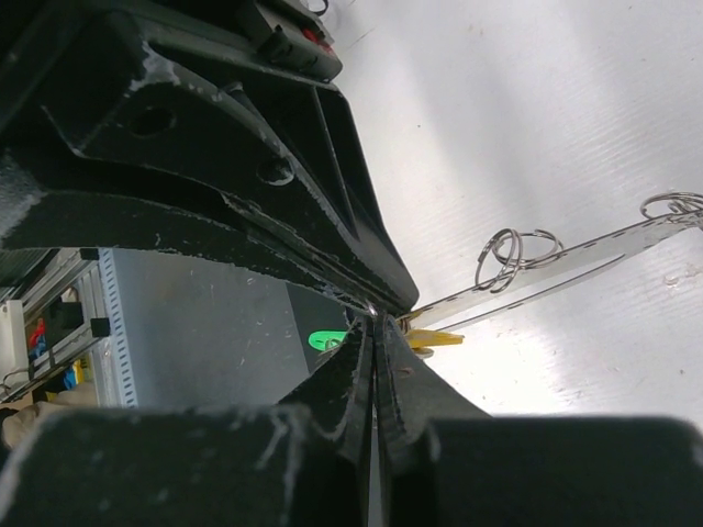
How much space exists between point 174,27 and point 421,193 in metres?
0.317

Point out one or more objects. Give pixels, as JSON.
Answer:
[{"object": "yellow key", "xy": [434, 338]}]

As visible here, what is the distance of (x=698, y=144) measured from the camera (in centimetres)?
27.3

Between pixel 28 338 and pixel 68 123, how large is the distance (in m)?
0.976

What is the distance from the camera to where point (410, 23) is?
41.0 cm

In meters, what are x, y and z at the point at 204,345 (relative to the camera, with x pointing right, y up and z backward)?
(-0.173, -0.098, -0.574)

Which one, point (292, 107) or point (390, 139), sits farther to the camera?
point (390, 139)

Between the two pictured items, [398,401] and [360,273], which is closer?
[398,401]

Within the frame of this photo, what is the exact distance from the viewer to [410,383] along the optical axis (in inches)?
3.49

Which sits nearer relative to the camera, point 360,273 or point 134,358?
point 360,273

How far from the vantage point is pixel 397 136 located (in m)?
0.413

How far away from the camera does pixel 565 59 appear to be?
0.326m

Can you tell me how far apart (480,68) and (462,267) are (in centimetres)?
15.7

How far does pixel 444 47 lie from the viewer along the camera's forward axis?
1.274 feet

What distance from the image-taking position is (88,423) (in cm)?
3.4

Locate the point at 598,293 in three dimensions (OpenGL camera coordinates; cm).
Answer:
(16.4, -2.0, -30.4)

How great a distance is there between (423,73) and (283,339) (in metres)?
0.288

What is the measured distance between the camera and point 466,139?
0.372m
